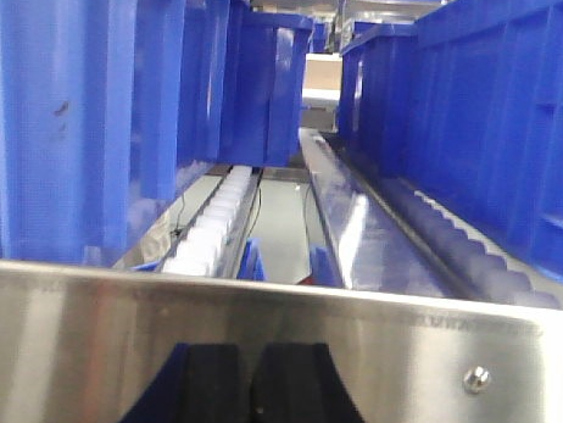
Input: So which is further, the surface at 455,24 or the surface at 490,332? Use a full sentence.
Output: Of the surface at 455,24 and the surface at 490,332, the one sitting further away is the surface at 455,24.
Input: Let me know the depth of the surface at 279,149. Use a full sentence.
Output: In camera coordinates, the surface at 279,149 has a depth of 0.774 metres.
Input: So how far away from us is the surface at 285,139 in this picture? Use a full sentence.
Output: The image puts the surface at 285,139 at a depth of 0.768 metres.
